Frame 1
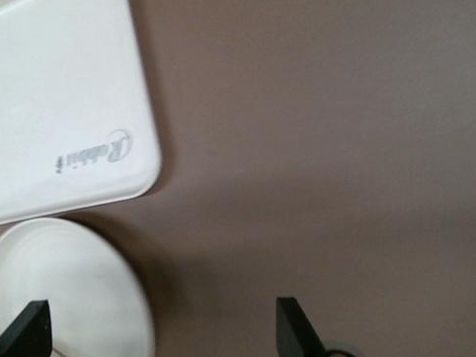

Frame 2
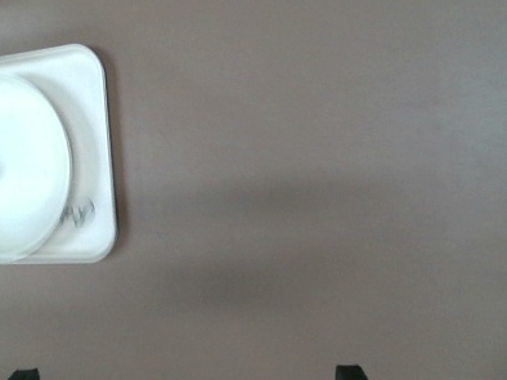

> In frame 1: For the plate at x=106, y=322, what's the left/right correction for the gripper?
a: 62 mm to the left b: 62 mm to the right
a
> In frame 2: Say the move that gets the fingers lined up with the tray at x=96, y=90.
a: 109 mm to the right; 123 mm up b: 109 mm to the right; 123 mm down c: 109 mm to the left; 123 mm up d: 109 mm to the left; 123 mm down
c
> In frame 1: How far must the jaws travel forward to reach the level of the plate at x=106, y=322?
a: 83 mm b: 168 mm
b
